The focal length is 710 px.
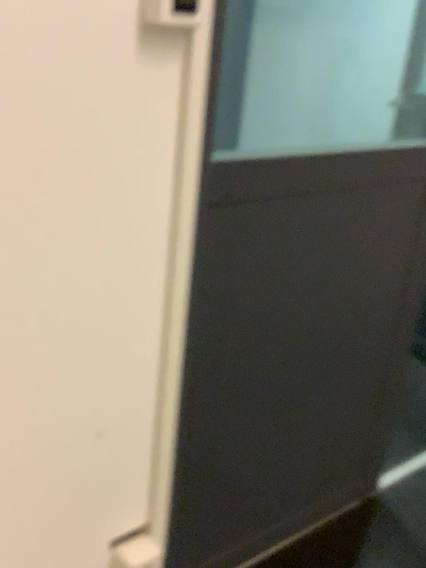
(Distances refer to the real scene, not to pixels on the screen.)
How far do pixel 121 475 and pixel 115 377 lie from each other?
0.20 m

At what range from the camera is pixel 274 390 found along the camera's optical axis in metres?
1.62

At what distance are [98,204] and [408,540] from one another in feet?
4.70

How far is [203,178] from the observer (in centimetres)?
113

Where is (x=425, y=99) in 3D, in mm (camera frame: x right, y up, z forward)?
(505, 437, 1688)

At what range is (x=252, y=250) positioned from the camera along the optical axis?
4.58ft

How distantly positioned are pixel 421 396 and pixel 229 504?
1.27 m

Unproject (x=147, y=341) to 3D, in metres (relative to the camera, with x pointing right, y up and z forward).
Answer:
(-0.11, -0.09, 1.14)

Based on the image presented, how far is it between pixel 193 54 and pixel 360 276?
2.72ft

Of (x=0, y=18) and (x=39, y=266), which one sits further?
(x=39, y=266)

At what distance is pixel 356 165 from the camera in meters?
1.50

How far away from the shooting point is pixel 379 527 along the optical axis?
6.48ft

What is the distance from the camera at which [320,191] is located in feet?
4.84

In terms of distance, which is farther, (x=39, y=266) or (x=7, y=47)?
(x=39, y=266)

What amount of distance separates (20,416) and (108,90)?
18.8 inches

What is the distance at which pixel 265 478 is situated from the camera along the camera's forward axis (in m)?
1.72

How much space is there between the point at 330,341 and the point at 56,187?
94 centimetres

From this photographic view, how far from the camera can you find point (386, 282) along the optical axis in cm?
176

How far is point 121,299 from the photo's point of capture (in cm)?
108

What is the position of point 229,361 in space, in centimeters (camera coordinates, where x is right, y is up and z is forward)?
(3, -16, 148)
